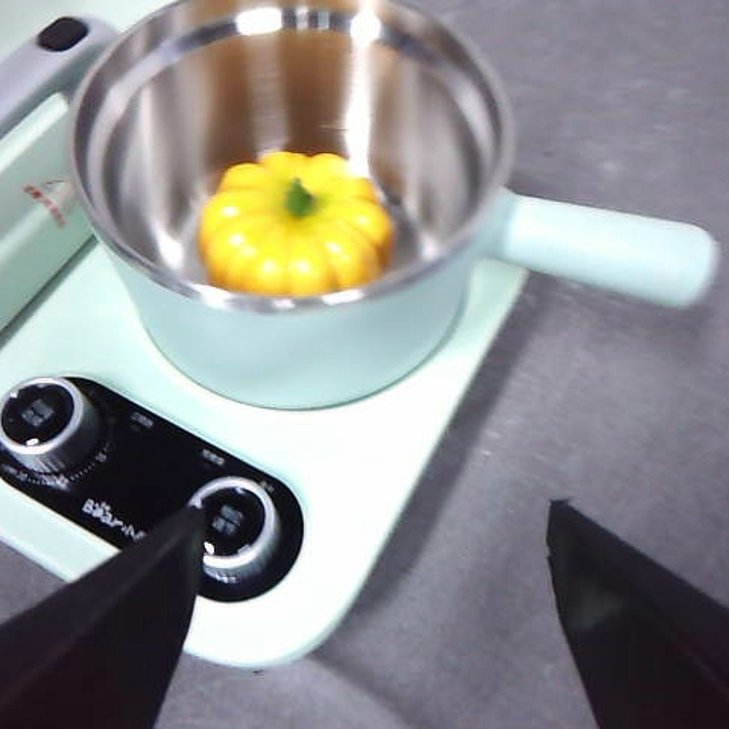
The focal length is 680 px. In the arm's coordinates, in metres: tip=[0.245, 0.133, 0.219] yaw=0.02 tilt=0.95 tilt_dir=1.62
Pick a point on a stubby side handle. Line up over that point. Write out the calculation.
Stubby side handle: pixel (612, 251)
Spot straight below the gripper: (383, 690)
Gap right in the picture ≈ 0.087 m
Gap up in the picture ≈ 0.135 m
Picture right, in the arm's axes = (cos(yaw), sin(yaw)) = (cos(0.02), sin(0.02)) = (1.000, 0.020)
Picture up, in the arm's axes = (-sin(yaw), cos(yaw)) = (-0.020, 1.000)
Move = gap right × picture right + gap up × picture up = 0.087 × (1.000, 0.020) + 0.135 × (-0.020, 1.000) = (0.084, 0.137) m
Target = tip + move = (0.245, 0.133) + (0.084, 0.137) = (0.329, 0.270) m
Distance to move = √(0.084² + 0.137²) = 0.161 m
Lined up before the move (within 0.02 m)? 0.161 ≥ 0.02, so no
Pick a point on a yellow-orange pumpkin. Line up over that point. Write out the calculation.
Yellow-orange pumpkin: pixel (296, 225)
Spot straight below the gripper: (383, 690)
Gap right in the picture ≈ -0.034 m
Gap up in the picture ≈ 0.149 m
Picture right, in the arm's axes = (cos(yaw), sin(yaw)) = (cos(0.02), sin(0.02)) = (1.000, 0.020)
Picture up, in the arm's axes = (-sin(yaw), cos(yaw)) = (-0.020, 1.000)
Move = gap right × picture right + gap up × picture up = -0.034 × (1.000, 0.020) + 0.149 × (-0.020, 1.000) = (-0.037, 0.148) m
Target = tip + move = (0.245, 0.133) + (-0.037, 0.148) = (0.208, 0.281) m
Distance to move = √((-0.037)² + 0.148²) = 0.153 m
Lined up before the move (within 0.02 m)? 0.153 ≥ 0.02, so no
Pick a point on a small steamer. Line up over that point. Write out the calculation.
Small steamer: pixel (331, 327)
Spot straight below the gripper: (383, 690)
Gap right in the picture ≈ -0.017 m
Gap up in the picture ≈ 0.092 m
Picture right, in the arm's axes = (cos(yaw), sin(yaw)) = (cos(0.02), sin(0.02)) = (1.000, 0.020)
Picture up, in the arm's axes = (-sin(yaw), cos(yaw)) = (-0.020, 1.000)
Move = gap right × picture right + gap up × picture up = -0.017 × (1.000, 0.020) + 0.092 × (-0.020, 1.000) = (-0.019, 0.092) m
Target = tip + move = (0.245, 0.133) + (-0.019, 0.092) = (0.226, 0.225) m
Distance to move = √((-0.019)² + 0.092²) = 0.094 m
Lined up before the move (within 0.02 m)? 0.094 ≥ 0.02, so no
